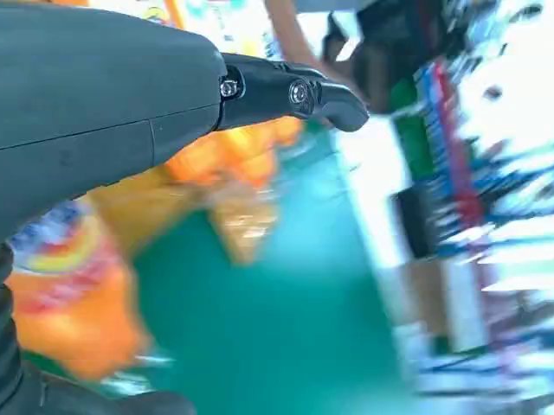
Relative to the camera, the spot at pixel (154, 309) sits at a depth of 35 cm.
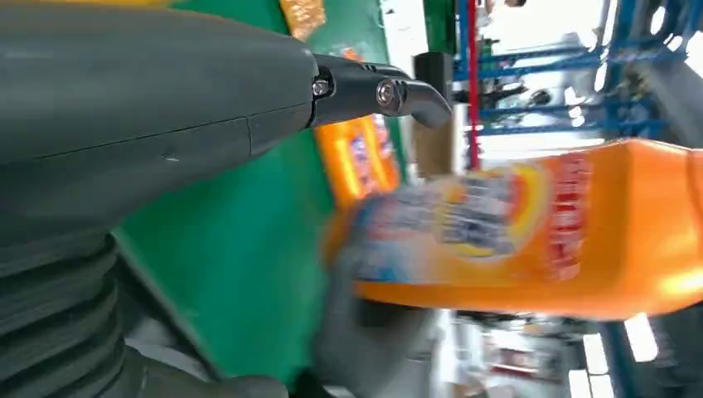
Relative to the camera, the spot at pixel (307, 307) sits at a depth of 56 cm.
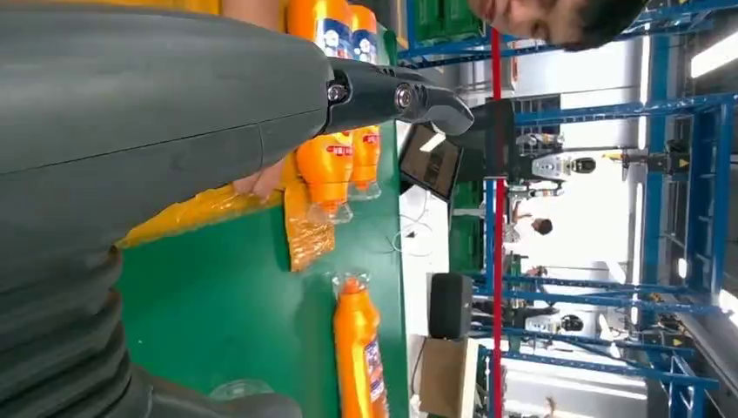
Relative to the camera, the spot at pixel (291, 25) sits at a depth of 46 cm.
